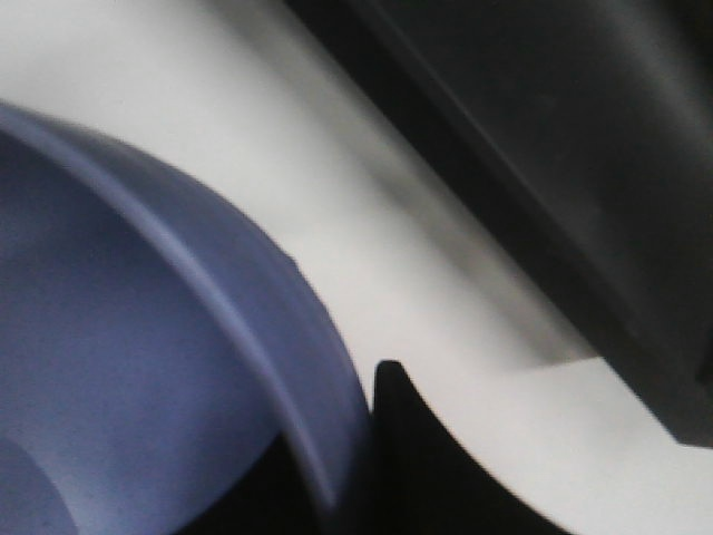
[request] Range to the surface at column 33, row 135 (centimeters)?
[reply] 7.6 cm
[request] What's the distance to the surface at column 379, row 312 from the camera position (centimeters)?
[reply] 32.9 cm
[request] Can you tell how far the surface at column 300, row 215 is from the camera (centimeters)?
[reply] 30.6 cm
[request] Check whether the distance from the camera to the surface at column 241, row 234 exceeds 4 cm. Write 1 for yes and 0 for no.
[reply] 1
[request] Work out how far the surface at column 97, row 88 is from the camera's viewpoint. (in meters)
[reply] 0.288 m
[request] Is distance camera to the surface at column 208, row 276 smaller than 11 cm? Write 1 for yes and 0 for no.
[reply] 1
